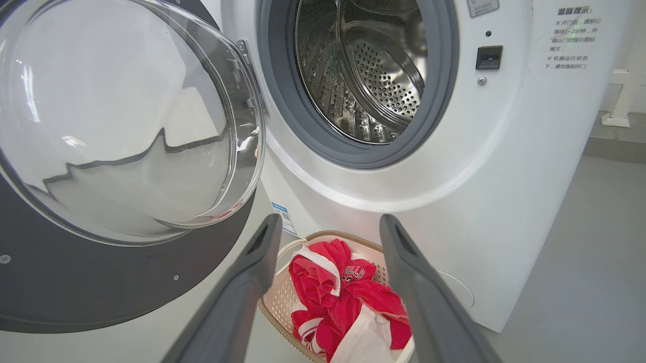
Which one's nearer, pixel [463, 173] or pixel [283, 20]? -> Pixel [463, 173].
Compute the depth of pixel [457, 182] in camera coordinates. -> 33.7 centimetres.
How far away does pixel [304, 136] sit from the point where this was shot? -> 51.7 centimetres.
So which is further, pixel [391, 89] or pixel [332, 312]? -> Pixel [391, 89].
